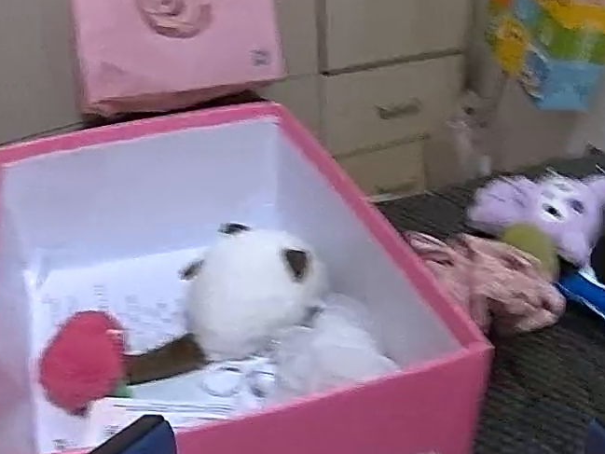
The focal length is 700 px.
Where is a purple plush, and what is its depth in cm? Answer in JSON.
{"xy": [563, 205], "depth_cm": 51.6}
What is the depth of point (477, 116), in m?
1.45
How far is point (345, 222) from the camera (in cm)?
39.2
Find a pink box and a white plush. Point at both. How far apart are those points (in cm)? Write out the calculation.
Pink box: at (97, 218), depth ≈ 46.6 cm
White plush: at (258, 281), depth ≈ 38.5 cm
Gap across the image ≈ 13.7 cm
Depth gap = 46.6 - 38.5 = 8.1 cm
Total distance = √(gap across the image² + depth gap²) = √(13.7² + 8.1²) = 15.9 cm
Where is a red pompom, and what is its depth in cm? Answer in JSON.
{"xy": [82, 364], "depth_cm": 34.7}
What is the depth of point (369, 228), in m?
0.36
